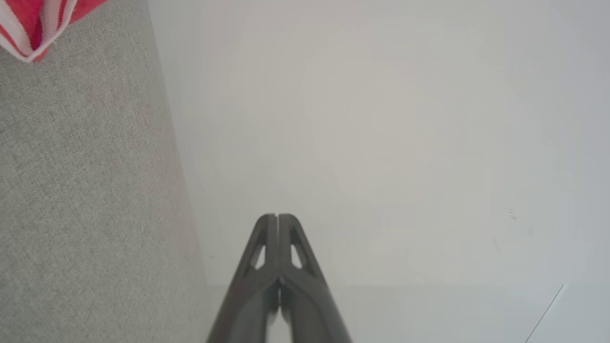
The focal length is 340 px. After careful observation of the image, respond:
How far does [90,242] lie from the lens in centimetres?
20.3

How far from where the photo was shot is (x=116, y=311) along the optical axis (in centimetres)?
23.1

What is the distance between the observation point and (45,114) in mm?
166

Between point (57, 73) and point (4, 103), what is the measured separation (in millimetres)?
41

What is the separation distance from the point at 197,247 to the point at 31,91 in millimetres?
318

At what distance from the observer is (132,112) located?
258 millimetres

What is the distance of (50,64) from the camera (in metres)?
0.170

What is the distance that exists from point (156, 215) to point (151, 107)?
99 mm

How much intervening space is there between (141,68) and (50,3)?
0.156 meters

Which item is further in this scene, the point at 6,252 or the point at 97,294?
the point at 97,294

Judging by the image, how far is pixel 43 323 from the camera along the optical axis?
16.6cm

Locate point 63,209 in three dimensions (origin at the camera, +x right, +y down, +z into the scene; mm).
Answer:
(-135, 21, 179)

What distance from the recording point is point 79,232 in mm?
191

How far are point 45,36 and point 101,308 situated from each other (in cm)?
17.2

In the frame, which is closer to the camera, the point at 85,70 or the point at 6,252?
the point at 6,252

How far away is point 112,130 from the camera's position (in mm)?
228

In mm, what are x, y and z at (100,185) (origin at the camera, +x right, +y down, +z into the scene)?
(-135, 9, 213)

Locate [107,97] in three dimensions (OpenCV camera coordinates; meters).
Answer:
(-0.137, -0.051, 0.224)

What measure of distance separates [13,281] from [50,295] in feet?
0.089

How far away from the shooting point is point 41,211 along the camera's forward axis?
0.163m
